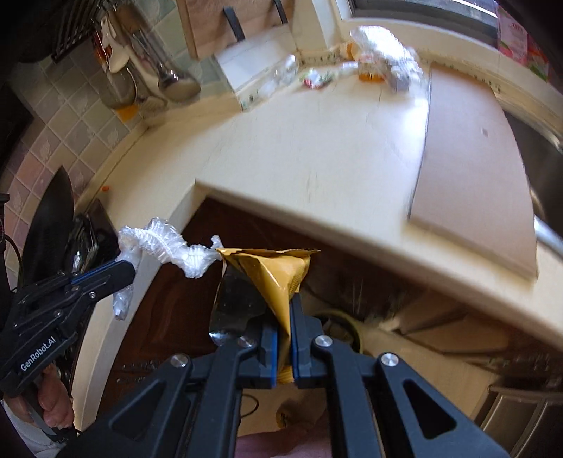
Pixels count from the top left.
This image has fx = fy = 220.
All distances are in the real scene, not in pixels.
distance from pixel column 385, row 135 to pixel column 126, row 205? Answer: 19.2 inches
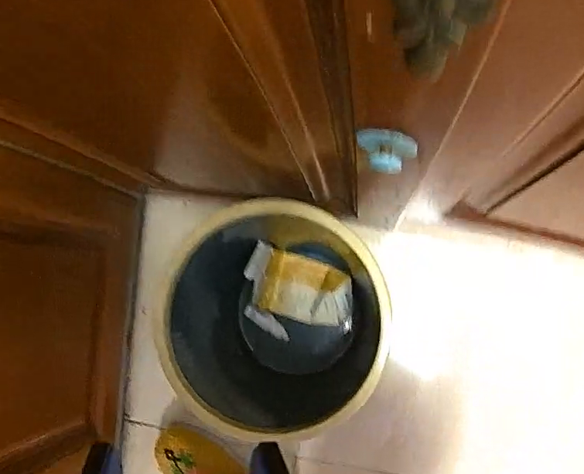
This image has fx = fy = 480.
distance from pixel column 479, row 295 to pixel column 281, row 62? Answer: 21.5 inches
